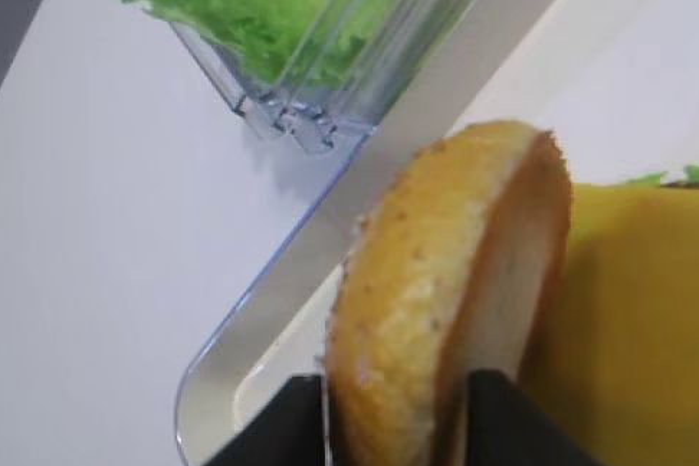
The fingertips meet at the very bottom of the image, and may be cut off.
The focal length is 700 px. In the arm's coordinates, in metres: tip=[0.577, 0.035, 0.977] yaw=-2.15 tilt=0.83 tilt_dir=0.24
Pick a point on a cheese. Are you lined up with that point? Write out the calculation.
Cheese: pixel (686, 366)
Where the gripper would land if it went straight down: (392, 450)
Error right in the picture ≈ 0.032 m
Error up in the picture ≈ 0.015 m
Picture right, in the arm's axes = (cos(yaw), sin(yaw)) = (cos(-2.15), sin(-2.15)) = (-0.547, -0.837)
Picture up, in the arm's axes = (-sin(yaw), cos(yaw)) = (0.837, -0.547)
Move = error right * picture right + error up * picture up = 0.032 * (-0.547, -0.837) + 0.015 * (0.837, -0.547) = (-0.005, -0.035) m
Target = tip + move = (0.577, 0.035) + (-0.005, -0.035) = (0.572, 0.000) m
Distance to move = sqrt((-0.005)^2 + (-0.035)^2) = 0.035 m
Lined up (within 0.02 m)? 0.035 >= 0.02, so no
